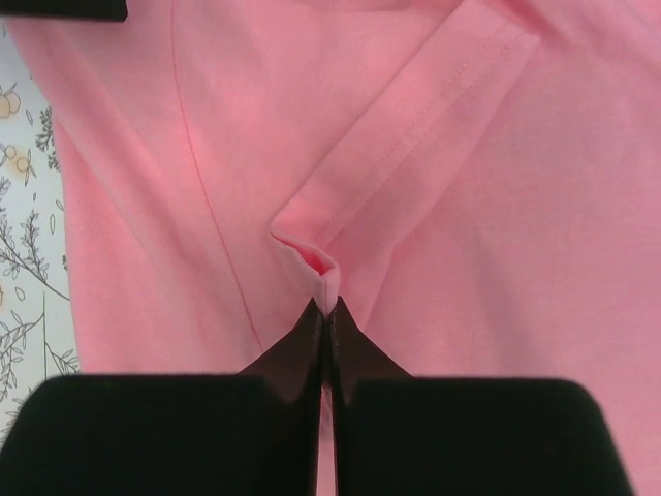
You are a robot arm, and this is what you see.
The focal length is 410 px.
### Depth of the double-stitched hem at (413, 145) from the viewer? Report lengths in millimeters. Tell me briefly.
I'd estimate 158 mm.

### The pink t-shirt at (496, 207) is how far from point (308, 350)? Report lengths in millimeters. Tell me briefly.
It's about 108 mm.

### Depth to the pink t-shirt at (496, 207), please. Report lengths in millimeters. Tell me briefly.
I'd say 163 mm.

### does point (395, 75) sit further than 83 mm away from the lens
Yep

### Using depth, how far is point (390, 340) from the double-stitched hem at (413, 145)? Report lengths in millimeters. Tell me briefly.
Around 80 mm, point to point.

### Say the depth of point (184, 20). Report lengths in millimeters. Tell me briefly.
Around 178 mm.

### How far do you reckon point (636, 24) is from point (184, 20)? Report lengths in millimeters. Tell me briefly.
~184 mm

### is the camera less than 50 mm away from point (308, 350)
Nope

